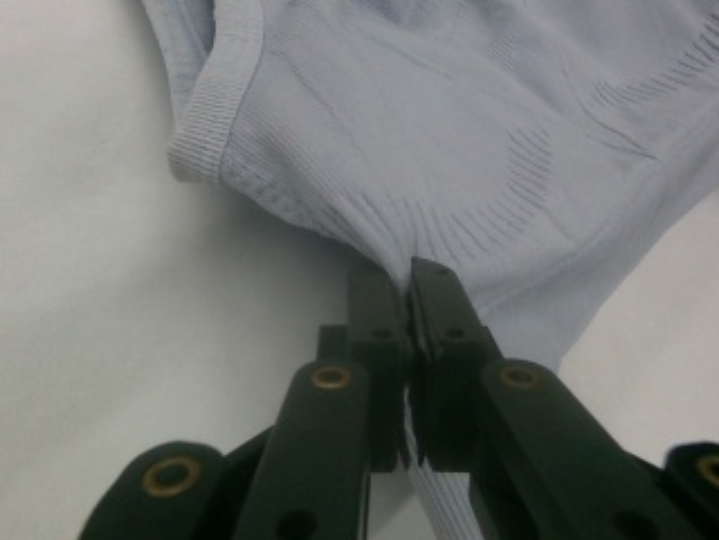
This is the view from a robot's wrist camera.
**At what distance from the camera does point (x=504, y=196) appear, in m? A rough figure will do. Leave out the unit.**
0.18

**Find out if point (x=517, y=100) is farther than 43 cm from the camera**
No.

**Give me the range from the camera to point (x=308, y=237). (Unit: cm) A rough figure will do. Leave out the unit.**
17

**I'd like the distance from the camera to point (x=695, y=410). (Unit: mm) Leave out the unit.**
222

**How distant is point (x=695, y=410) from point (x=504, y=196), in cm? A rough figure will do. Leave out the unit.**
14

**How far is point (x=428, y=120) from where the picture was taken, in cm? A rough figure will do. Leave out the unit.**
18

